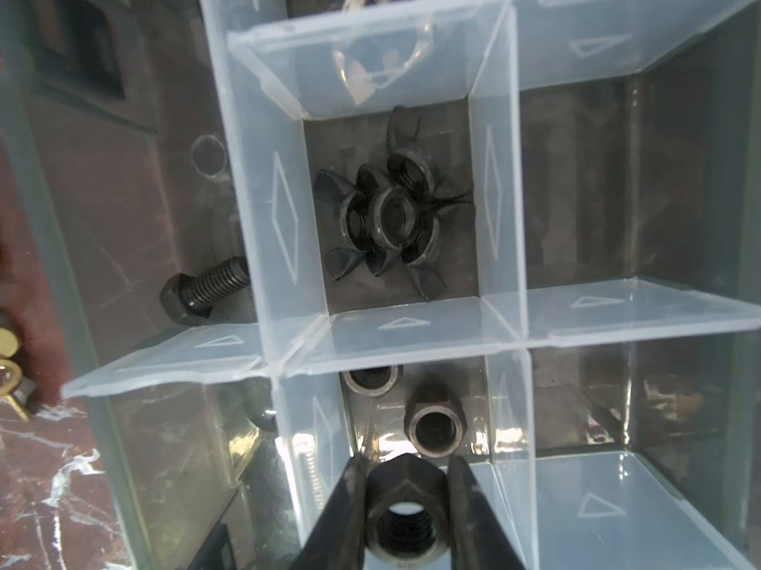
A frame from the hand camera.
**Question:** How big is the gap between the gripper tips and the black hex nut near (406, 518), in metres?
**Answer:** 0.011m.

